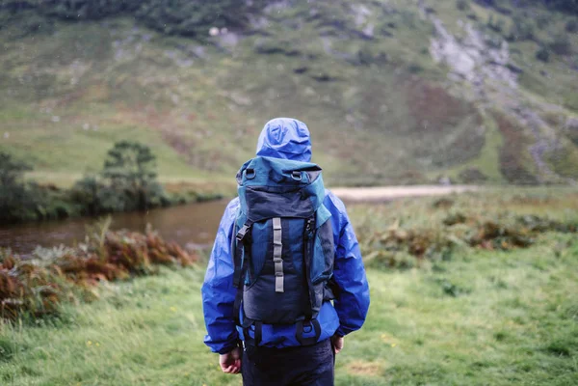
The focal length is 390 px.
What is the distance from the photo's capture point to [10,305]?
227 inches

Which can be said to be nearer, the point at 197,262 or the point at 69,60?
the point at 197,262

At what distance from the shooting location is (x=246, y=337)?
7.43 feet

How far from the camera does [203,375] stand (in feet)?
14.0

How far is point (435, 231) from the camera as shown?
1059cm

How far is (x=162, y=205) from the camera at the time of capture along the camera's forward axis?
21.5m

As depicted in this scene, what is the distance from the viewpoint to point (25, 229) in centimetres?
1283

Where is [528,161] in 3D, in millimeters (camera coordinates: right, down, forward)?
(35111, -4592, 57125)

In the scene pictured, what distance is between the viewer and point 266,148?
2.25 metres

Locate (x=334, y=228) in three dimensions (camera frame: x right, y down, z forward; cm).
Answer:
(28, 22, 243)

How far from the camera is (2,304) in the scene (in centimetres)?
565

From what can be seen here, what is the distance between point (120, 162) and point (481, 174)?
48.9 metres

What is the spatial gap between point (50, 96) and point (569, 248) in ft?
203

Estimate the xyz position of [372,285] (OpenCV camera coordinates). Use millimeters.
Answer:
(1541, 1701, 7203)

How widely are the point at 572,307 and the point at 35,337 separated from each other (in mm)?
7284

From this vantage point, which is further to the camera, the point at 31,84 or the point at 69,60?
the point at 69,60

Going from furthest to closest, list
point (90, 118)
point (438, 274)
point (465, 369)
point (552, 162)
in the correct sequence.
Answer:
point (552, 162) → point (90, 118) → point (438, 274) → point (465, 369)

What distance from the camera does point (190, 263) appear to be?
9.62 meters

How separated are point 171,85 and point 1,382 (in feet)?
228

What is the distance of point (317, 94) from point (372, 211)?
2343 inches

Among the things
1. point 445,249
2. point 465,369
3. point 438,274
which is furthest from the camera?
point 445,249

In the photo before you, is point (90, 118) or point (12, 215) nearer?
point (12, 215)

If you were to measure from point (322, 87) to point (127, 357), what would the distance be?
75.0 meters
